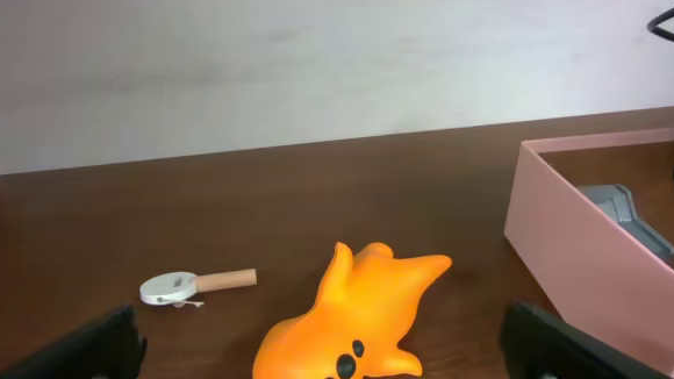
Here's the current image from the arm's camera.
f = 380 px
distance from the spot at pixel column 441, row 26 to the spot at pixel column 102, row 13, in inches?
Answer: approx. 19 in
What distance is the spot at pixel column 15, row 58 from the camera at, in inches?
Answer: approx. 21 in
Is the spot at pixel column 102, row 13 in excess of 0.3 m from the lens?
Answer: yes
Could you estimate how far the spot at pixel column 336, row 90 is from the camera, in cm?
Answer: approx. 58 cm
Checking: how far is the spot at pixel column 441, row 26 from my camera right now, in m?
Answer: approx. 0.55 m
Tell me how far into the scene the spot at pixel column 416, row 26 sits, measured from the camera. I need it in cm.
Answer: approx. 55 cm
